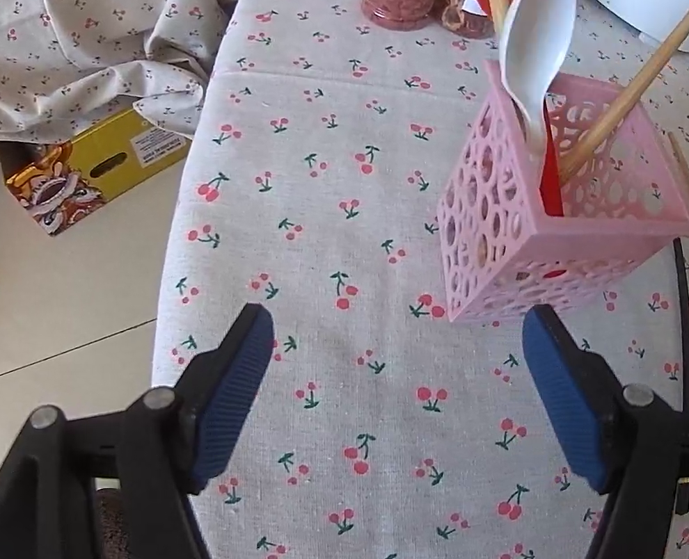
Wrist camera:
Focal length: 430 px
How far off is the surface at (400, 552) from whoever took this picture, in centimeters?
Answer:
15.9 centimeters
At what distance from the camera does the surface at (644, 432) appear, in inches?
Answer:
2.5 inches
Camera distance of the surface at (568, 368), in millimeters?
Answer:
85 millimeters
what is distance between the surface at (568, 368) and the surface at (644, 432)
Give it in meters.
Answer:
0.025 meters
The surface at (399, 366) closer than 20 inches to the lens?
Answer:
yes
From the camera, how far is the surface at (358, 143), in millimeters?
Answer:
235 millimeters
